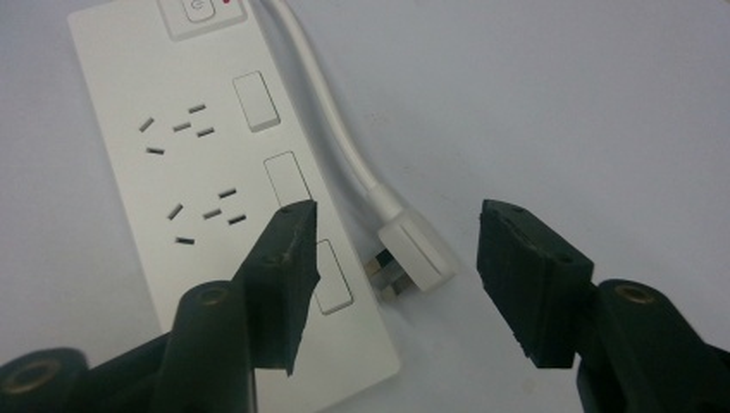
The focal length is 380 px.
nearer item, the desk at 584,104 vs the white plug at 415,252: The white plug
nearer item, pixel 198,276 vs pixel 114,234: Pixel 198,276
nearer item, pixel 649,312 vs the power strip at 173,155: Pixel 649,312
nearer item, pixel 544,210 vs pixel 136,135: Pixel 136,135
viewer distance to pixel 126,128: 0.17 metres
lens-to-pixel 167,326 distance: 0.15 metres
direct distance the white plug at 415,252–pixel 114,234: 0.14 metres
estimated 3D distance, the desk at 584,104 to the power strip at 173,155: 0.22 metres
